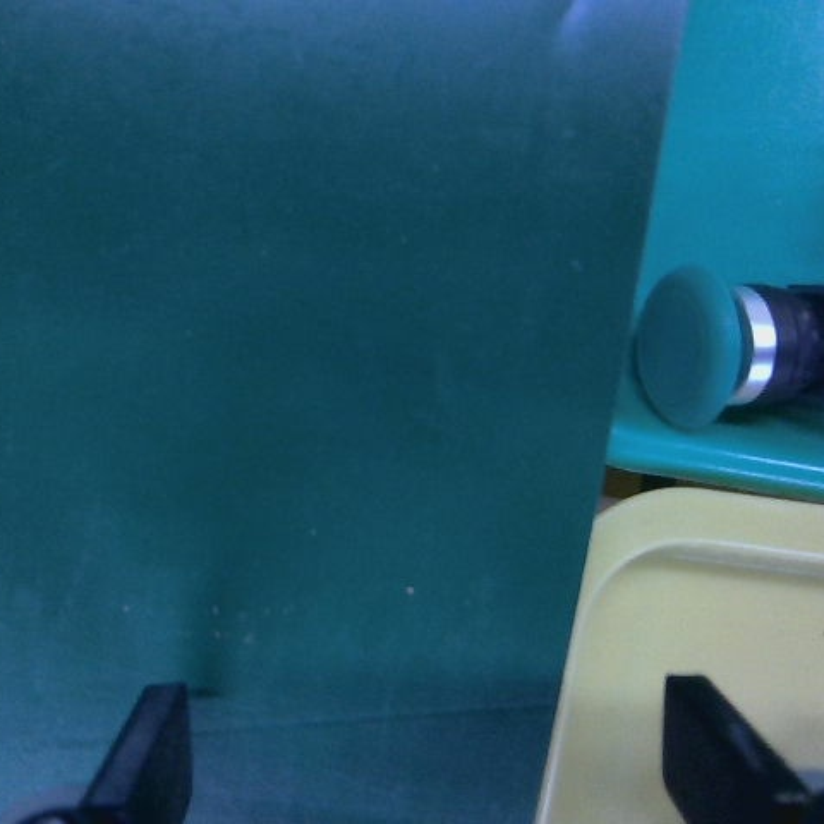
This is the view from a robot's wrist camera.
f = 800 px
Looking through the camera, the green cap near (689, 327) is about 18.6 cm away.
To aim the arm at the green cap near (689, 327), jog it 6.4 cm to the right and 7.4 cm up.
